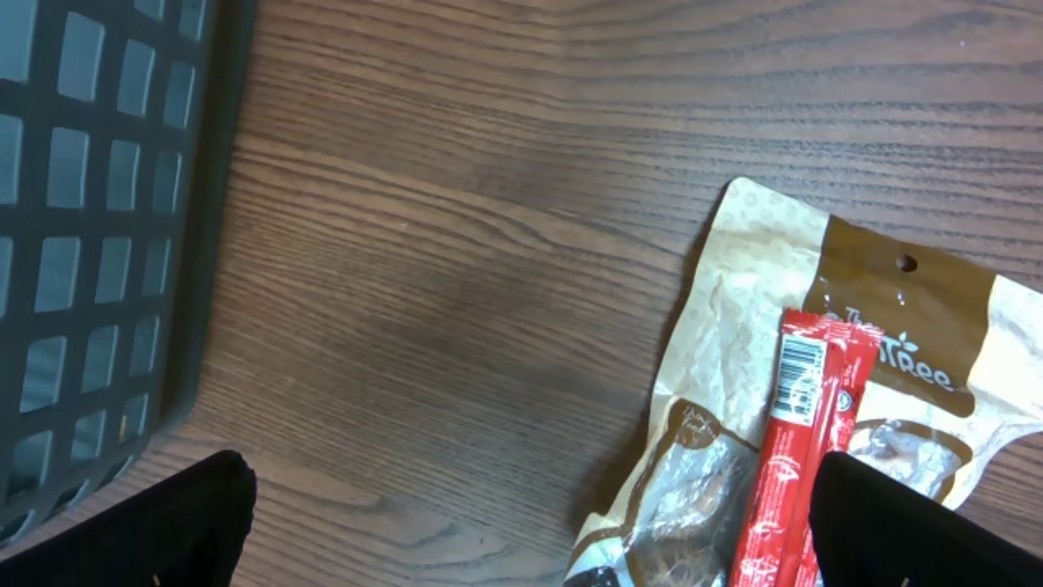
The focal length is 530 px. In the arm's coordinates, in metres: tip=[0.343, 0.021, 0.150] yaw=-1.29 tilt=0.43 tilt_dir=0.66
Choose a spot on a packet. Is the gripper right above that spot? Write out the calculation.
Packet: pixel (954, 388)
Where the gripper would land: (576, 348)
Offset right in the picture ≈ 0.149 m
Offset up in the picture ≈ -0.007 m
Picture right, in the arm's axes = (cos(yaw), sin(yaw)) = (cos(-1.29), sin(-1.29)) = (0.277, -0.961)
Picture up, in the arm's axes = (-sin(yaw), cos(yaw)) = (0.961, 0.277)
Move = offset right · picture right + offset up · picture up = 0.149 · (0.277, -0.961) + (-0.007) · (0.961, 0.277) = (0.035, -0.145) m
New position = tip + move = (0.343, 0.021) + (0.035, -0.145) = (0.378, -0.124) m
Distance to move = √(0.035² + (-0.145)²) = 0.149 m
Lined up (within 0.02 m)? 0.149 ≥ 0.02, so no
